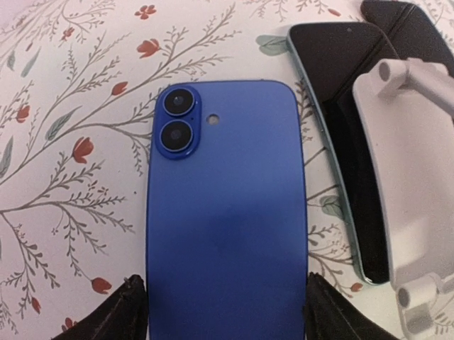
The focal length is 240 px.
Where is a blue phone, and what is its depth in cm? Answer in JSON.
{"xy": [228, 223], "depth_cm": 9.7}
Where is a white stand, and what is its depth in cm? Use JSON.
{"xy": [404, 98], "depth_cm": 9.7}
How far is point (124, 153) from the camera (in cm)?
11.8
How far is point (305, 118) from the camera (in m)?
0.117
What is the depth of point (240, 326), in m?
0.087
